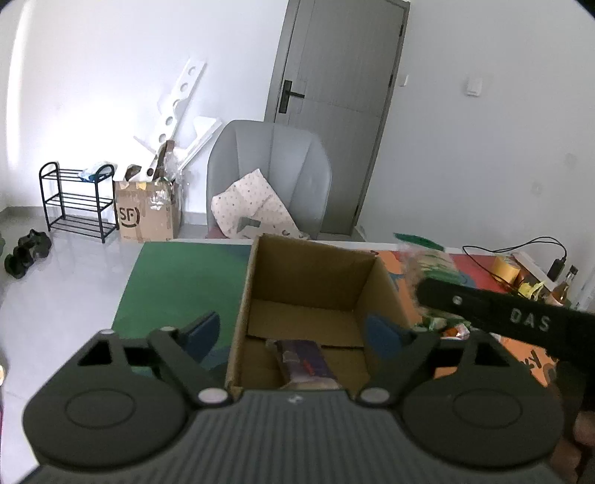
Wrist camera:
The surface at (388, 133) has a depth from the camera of 1.83 m.
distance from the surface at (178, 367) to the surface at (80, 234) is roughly 2.16 m
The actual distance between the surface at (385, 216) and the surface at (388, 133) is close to 0.62 m.
